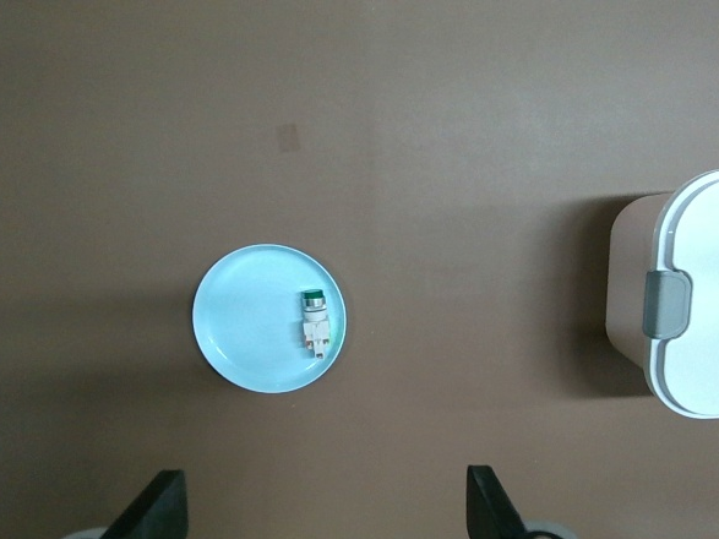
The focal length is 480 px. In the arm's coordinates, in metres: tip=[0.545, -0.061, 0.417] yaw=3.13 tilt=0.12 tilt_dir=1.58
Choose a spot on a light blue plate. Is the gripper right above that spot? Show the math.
Light blue plate: at (248, 325)
Spot straight below the gripper: (349, 278)
Gap right in the image: about -0.126 m
Gap up in the image: about -0.052 m
Image right, in the arm's axes = (cos(yaw), sin(yaw)) = (cos(3.13), sin(3.13)) = (-1.000, 0.012)
Image up, in the arm's axes = (-sin(yaw), cos(yaw)) = (-0.012, -1.000)
Move = gap right * image right + gap up * image up = -0.126 * (-1.000, 0.012) + (-0.052) * (-0.012, -1.000) = (0.127, 0.050) m
Target = tip + move = (0.545, -0.061) + (0.127, 0.050) = (0.672, -0.011) m
Distance to move = sqrt(0.127^2 + 0.050^2) = 0.136 m
Lined up (within 0.02 m)? 0.136 >= 0.02, so no
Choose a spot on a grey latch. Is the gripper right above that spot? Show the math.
Grey latch: at (669, 288)
Spot straight below the gripper: (349, 278)
Gap right in the image: about 0.296 m
Gap up in the image: about 0.009 m (as if seen from straight overhead; perspective puts the point's pixel below the landing spot)
Image right, in the arm's axes = (cos(yaw), sin(yaw)) = (cos(3.13), sin(3.13)) = (-1.000, 0.012)
Image up, in the arm's axes = (-sin(yaw), cos(yaw)) = (-0.012, -1.000)
Move = gap right * image right + gap up * image up = 0.296 * (-1.000, 0.012) + 0.009 * (-0.012, -1.000) = (-0.296, -0.005) m
Target = tip + move = (0.545, -0.061) + (-0.296, -0.005) = (0.249, -0.066) m
Distance to move = sqrt((-0.296)^2 + (-0.005)^2) = 0.296 m
Lined up (within 0.02 m)? 0.296 >= 0.02, so no
